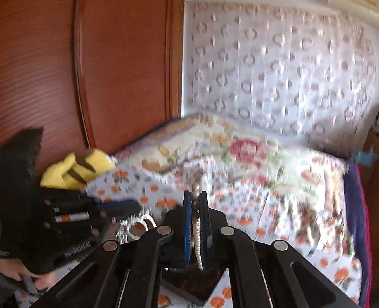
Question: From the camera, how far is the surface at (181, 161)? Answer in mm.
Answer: around 942 mm

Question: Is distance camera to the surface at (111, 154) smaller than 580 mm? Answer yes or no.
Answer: no

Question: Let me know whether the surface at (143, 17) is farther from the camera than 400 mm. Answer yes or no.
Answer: yes

